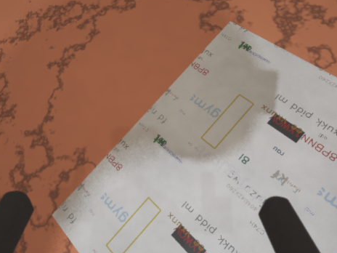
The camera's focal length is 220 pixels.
At what distance from the camera does the surface at [333, 223] appear?
a. 19.7 cm b. 10.1 cm c. 5.2 cm d. 2.6 cm
Answer:
a
Figure out whether the surface at [181, 186] or the surface at [51, 126] is nearer the camera.
a. the surface at [181, 186] b. the surface at [51, 126]
Answer:
a
What's the range from the camera to the surface at [138, 2]?
a. 29.0 cm b. 51.6 cm
Answer:
a
How far does the surface at [138, 2] sit from the surface at [181, 186]?
a. 24.6 cm b. 12.5 cm c. 3.2 cm d. 6.3 cm
Answer:
a
Please report the distance between the lens and the surface at [158, 180].
a. 22.3 cm b. 11.6 cm
Answer:
a
Which is the far one, the surface at [100, 15] or the surface at [247, 204]?
a. the surface at [100, 15] b. the surface at [247, 204]
Answer:
a
how far the surface at [51, 126] from the surface at [333, 223]
a. 6.1 cm b. 10.3 cm c. 17.4 cm d. 29.4 cm
Answer:
d
